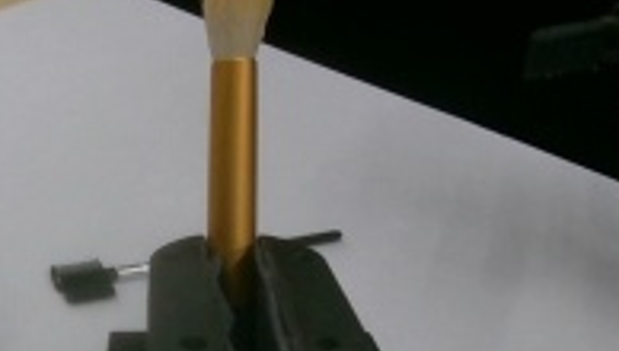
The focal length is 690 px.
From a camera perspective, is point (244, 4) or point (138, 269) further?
point (138, 269)

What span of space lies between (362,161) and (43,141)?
0.208m

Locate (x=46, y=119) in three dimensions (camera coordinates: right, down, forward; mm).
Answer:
(-159, -35, 403)

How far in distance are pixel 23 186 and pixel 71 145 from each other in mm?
53

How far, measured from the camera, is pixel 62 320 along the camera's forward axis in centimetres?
27.5

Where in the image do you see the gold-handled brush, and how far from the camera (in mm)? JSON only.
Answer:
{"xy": [231, 122], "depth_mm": 91}

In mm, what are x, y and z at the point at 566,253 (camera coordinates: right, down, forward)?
(151, 49, 453)

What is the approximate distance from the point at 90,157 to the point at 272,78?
0.198 m

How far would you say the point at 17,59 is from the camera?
0.456 metres

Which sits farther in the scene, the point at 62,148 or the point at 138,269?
the point at 62,148

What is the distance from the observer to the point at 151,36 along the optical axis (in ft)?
1.798

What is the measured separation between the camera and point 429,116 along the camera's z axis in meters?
0.569

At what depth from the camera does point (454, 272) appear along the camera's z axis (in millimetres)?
398

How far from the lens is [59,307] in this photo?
0.920 feet

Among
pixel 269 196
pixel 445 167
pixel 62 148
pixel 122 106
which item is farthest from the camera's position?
pixel 445 167

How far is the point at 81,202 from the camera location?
1.136 ft

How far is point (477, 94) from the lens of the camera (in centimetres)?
112.5

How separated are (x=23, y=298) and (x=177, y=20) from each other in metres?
0.364
